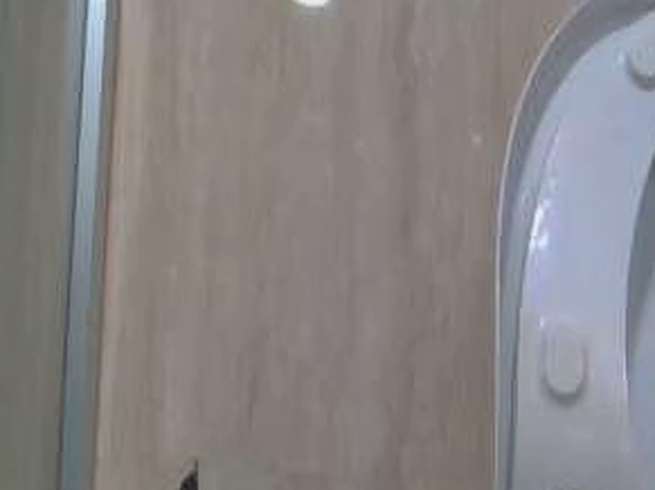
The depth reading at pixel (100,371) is 81.6 cm.
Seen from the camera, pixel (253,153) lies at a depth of 87.2 cm.
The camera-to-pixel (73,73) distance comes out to 81.8 cm.
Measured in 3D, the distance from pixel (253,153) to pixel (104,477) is 32.5 cm.
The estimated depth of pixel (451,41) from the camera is 89.5 cm.
